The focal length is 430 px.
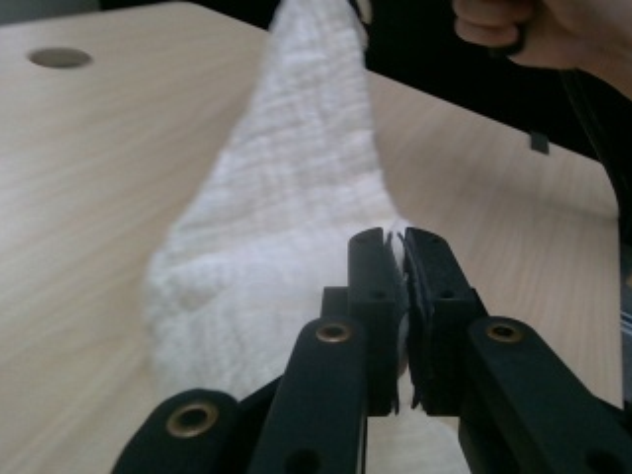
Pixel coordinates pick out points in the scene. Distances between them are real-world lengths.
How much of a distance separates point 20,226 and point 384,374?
251 mm

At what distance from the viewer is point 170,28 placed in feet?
1.689

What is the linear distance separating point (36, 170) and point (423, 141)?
31.4 cm

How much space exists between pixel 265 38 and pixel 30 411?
49.0cm

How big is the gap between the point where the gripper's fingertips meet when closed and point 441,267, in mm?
24

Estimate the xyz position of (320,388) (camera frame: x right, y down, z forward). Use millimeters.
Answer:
(1, 21, 59)

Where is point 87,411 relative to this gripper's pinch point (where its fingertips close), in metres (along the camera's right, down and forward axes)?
(-0.113, 0.065, 0.071)

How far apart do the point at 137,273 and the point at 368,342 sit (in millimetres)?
194

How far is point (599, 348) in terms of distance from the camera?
24.5 cm

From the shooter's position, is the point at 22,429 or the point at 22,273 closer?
the point at 22,429

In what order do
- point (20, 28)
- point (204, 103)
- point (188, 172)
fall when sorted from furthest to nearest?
point (20, 28)
point (204, 103)
point (188, 172)

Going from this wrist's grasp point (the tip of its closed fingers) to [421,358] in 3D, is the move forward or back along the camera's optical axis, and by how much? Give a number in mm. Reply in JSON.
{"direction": "back", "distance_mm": 31}

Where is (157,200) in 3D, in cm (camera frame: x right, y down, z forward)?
(-10.2, -2.4, 28.6)

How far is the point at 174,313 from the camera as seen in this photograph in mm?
218

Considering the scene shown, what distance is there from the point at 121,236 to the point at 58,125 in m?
0.135

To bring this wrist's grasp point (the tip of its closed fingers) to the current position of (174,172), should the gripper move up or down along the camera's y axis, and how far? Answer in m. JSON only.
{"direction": "up", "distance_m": 0.052}

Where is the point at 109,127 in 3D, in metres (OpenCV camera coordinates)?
(-0.157, -0.084, 0.340)

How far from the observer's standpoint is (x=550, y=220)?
0.343 metres

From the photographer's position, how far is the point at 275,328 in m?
0.211

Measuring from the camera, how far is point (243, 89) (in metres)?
0.429

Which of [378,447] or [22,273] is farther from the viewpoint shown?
[22,273]

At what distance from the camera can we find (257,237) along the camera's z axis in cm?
25.5

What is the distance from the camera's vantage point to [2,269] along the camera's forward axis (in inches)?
9.00

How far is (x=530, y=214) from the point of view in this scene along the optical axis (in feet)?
1.132

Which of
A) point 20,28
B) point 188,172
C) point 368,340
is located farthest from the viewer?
point 20,28

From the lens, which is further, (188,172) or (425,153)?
(425,153)
